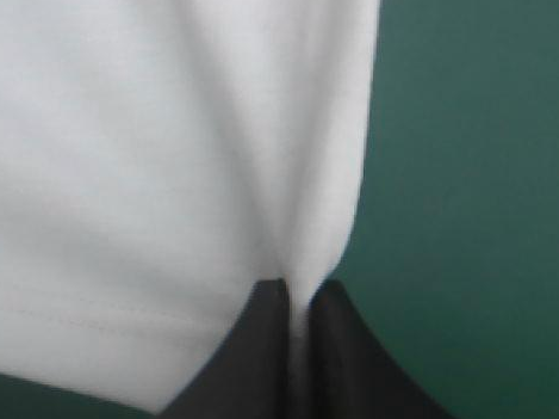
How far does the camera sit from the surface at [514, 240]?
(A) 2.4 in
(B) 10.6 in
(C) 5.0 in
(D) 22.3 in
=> B
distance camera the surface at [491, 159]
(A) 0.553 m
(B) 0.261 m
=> B
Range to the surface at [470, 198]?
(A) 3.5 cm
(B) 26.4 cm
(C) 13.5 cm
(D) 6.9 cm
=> B
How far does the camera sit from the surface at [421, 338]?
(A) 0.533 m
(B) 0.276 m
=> B
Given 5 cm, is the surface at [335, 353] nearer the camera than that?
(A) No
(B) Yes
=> A
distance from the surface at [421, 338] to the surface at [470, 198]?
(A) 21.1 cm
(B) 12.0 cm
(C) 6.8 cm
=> C
